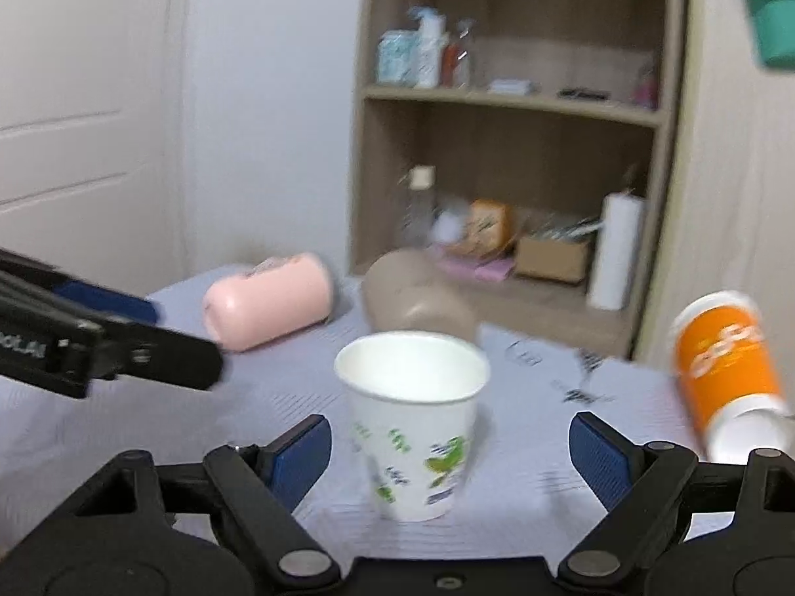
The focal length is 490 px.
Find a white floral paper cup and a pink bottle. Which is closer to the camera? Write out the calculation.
White floral paper cup: at (419, 383), depth ≈ 25.2 cm
Pink bottle: at (288, 294), depth ≈ 38.0 cm
Compare the depths: 25.2 < 38.0
Answer: white floral paper cup
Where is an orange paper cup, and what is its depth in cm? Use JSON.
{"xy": [721, 359], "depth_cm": 30.3}
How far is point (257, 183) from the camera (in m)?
1.290
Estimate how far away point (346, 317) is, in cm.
44.8
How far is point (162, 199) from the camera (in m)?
1.296
